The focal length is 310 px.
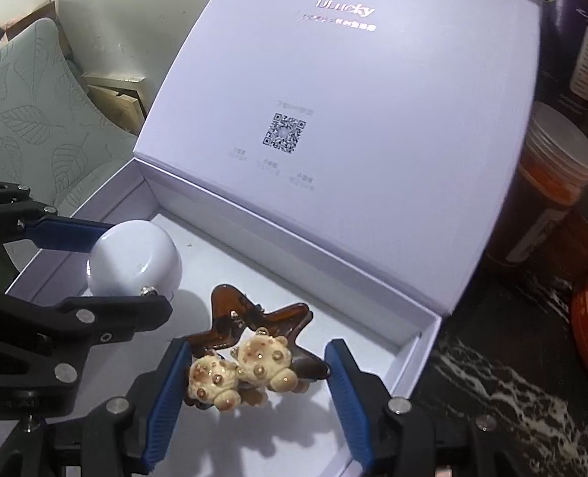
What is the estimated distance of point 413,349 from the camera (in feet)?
0.466

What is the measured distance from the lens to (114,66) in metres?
0.636

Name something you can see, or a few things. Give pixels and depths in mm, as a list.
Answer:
- brown star clip (259, 318): 113 mm

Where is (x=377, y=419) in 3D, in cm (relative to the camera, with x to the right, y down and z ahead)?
(2.3, 4.5, 6.8)

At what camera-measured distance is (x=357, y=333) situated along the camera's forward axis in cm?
18.0

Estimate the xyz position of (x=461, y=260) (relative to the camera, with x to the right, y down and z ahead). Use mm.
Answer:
(75, 8, 125)

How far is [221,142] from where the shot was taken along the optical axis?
6.70 inches

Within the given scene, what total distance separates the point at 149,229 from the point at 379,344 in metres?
0.145

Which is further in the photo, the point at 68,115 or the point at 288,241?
the point at 68,115

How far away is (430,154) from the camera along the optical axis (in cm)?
13.0

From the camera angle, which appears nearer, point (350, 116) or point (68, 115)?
point (350, 116)

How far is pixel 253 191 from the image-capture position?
0.532 feet

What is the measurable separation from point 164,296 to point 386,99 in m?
0.142

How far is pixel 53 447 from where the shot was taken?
46 millimetres

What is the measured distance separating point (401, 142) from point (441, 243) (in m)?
0.049

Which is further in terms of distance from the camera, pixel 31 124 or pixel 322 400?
pixel 31 124

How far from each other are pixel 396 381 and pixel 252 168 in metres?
0.131

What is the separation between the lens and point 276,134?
0.517 feet
